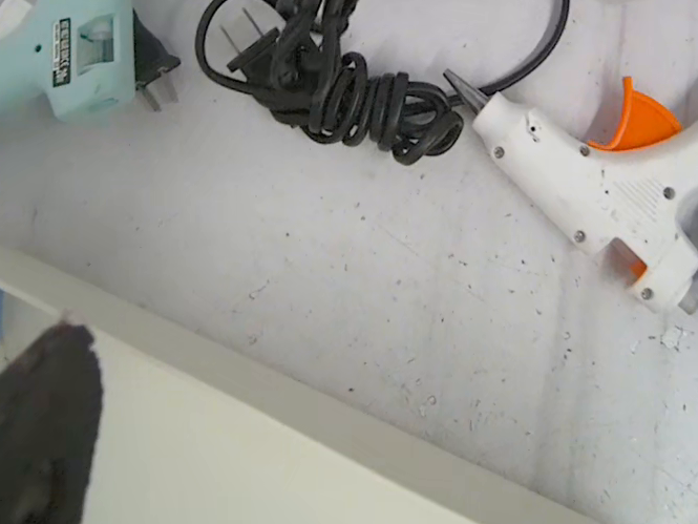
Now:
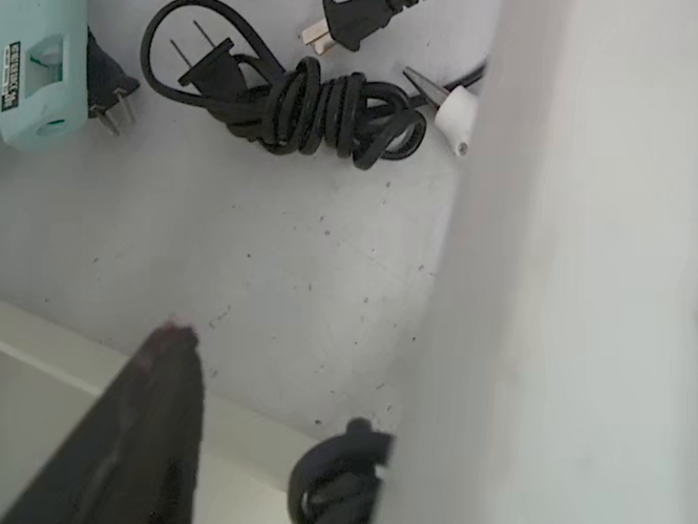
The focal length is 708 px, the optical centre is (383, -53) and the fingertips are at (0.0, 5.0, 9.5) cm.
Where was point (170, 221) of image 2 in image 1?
[211, 197]
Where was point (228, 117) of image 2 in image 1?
[273, 104]
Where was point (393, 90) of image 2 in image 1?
[432, 90]
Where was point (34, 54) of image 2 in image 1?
[84, 31]
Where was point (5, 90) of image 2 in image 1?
[56, 66]
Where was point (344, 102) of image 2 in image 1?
[391, 100]
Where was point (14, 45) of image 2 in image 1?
[63, 21]
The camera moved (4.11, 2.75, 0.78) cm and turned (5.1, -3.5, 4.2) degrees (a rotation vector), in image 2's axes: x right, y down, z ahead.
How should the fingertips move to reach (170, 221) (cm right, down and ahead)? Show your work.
Match in image 1: (211, 197)
Lens distortion: small
With the camera's turn undone = (211, 197) rotated by (-5.1, 3.5, -4.2) degrees = (272, 278)
Disparity in x = 272 - 170 = 102 px
Pixels from centre = 272 - 383 = -111 px
Depth = (focal length · move right - pixels from centre · move ahead) / disparity = (708 · 4.11 - (-111) · 0.78) / 102 = (2909.88 - (-86.58)) / 102 = 2996.46 / 102 = 29.4 cm
Right of the camera ≈ -8.9 cm
Down from the camera ≈ 10.7 cm
Offset = (right, down, depth) - fingertips = (-8.9, 10.7, 29.4) - (0.0, 5.0, 9.5) = (-8.9, 5.7, 19.9) cm
Between the fingers? no
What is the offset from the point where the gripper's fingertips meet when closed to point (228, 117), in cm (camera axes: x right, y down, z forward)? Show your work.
Match in image 1: (273, 104)
Lens distortion: small
With the camera's turn undone = (273, 104) rotated by (-5.1, 3.5, -4.2) degrees = (329, 176)
Disparity in x = 329 - 228 = 101 px
Pixels from centre = 329 - 383 = -54 px
Depth = (focal length · move right - pixels from centre · move ahead) / disparity = (708 · 4.11 - (-54) · 0.78) / 101 = (2909.88 - (-42.12)) / 101 = 2952 / 101 = 29.2 cm
Right of the camera ≈ -6.4 cm
Down from the camera ≈ 6.6 cm
Offset = (right, down, depth) - fingertips = (-6.4, 6.6, 29.2) - (0.0, 5.0, 9.5) = (-6.4, 1.6, 19.7) cm
Between the fingers? no
